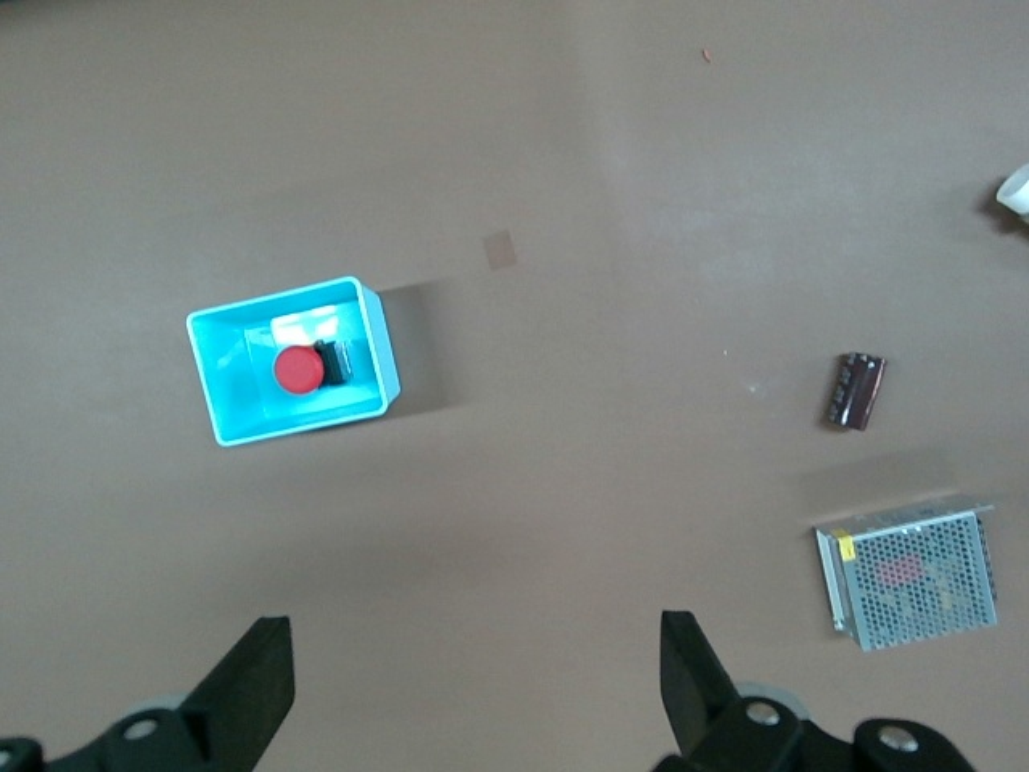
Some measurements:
required jaw opening for the red button:
1.5 inches
viewer distance to the red button:
18.7 inches
